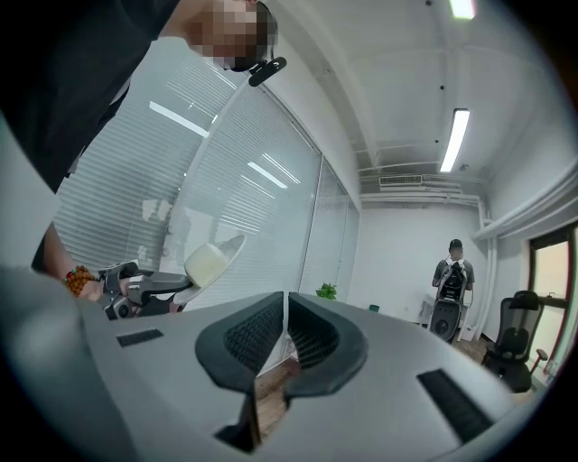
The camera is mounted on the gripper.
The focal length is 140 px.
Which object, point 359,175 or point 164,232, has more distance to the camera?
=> Point 359,175.
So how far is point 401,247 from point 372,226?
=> About 0.89 metres.
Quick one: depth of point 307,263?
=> About 1.39 metres.
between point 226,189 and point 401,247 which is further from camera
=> Point 401,247.
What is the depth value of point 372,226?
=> About 3.23 metres.
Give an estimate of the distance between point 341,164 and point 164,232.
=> About 2.41 metres.
